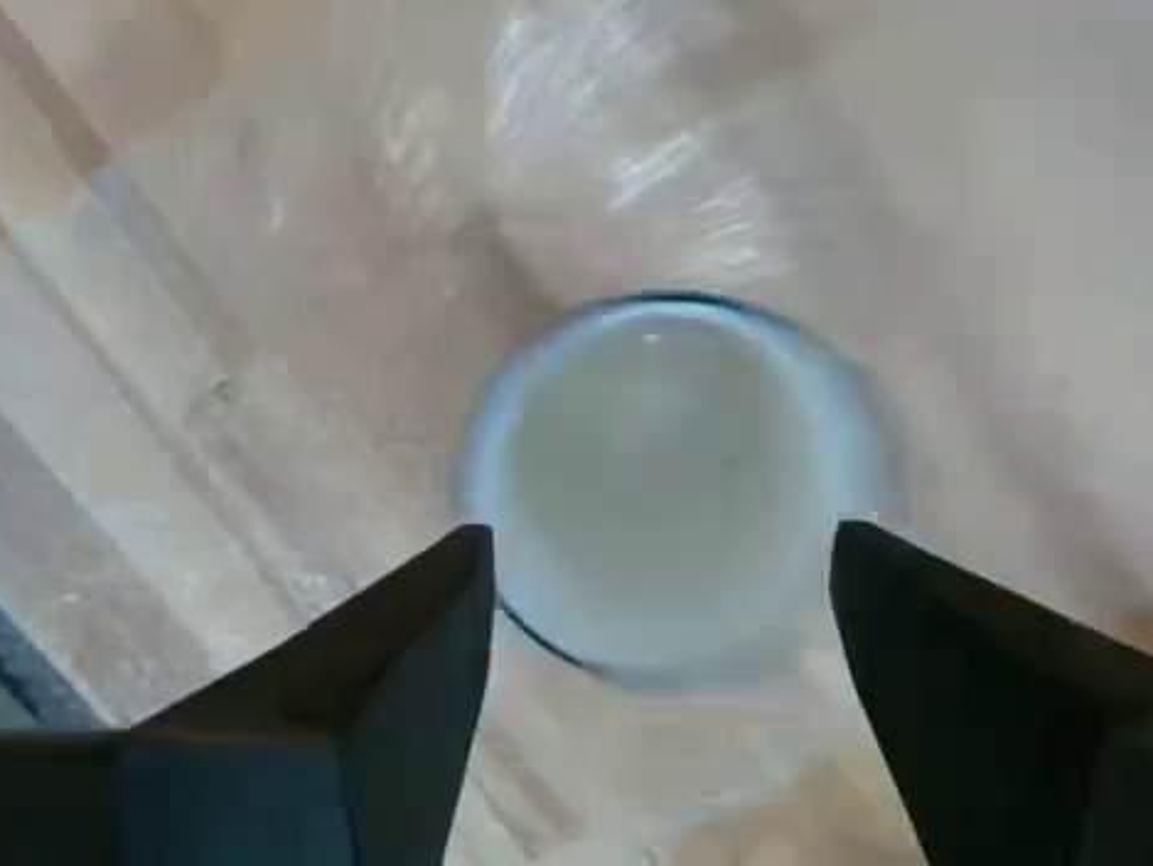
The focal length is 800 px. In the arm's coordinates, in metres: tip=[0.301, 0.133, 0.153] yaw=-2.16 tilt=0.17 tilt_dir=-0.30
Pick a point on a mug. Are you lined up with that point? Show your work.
Mug: pixel (662, 483)
Where the gripper would land: (656, 386)
Offset right in the image ≈ 0.002 m
Offset up in the image ≈ -0.034 m
Image right, in the arm's axes = (cos(yaw), sin(yaw)) = (cos(-2.16), sin(-2.16)) = (-0.556, -0.831)
Image up, in the arm's axes = (-sin(yaw), cos(yaw)) = (0.831, -0.556)
Move = offset right × image right + offset up × image up = 0.002 × (-0.556, -0.831) + (-0.034) × (0.831, -0.556) = (-0.029, 0.017) m
Target = tip + move = (0.301, 0.133) + (-0.029, 0.017) = (0.272, 0.150) m
Distance to move = √((-0.029)² + 0.017²) = 0.034 m
Lined up (within 0.02 m)? 0.034 ≥ 0.02, so no
